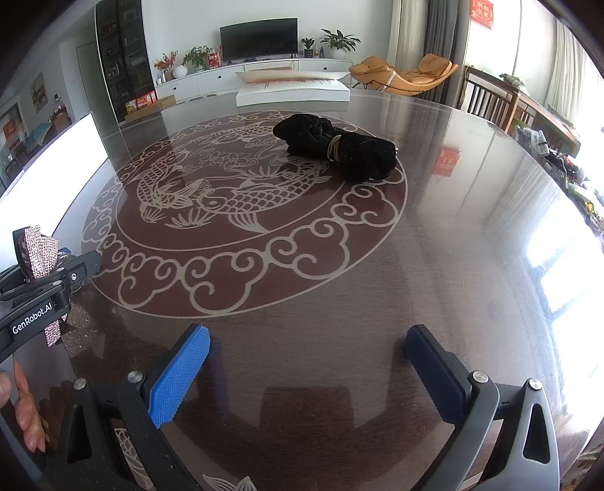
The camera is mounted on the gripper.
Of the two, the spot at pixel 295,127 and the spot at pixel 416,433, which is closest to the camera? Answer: the spot at pixel 416,433
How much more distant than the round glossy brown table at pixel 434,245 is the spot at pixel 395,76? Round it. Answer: 45 inches
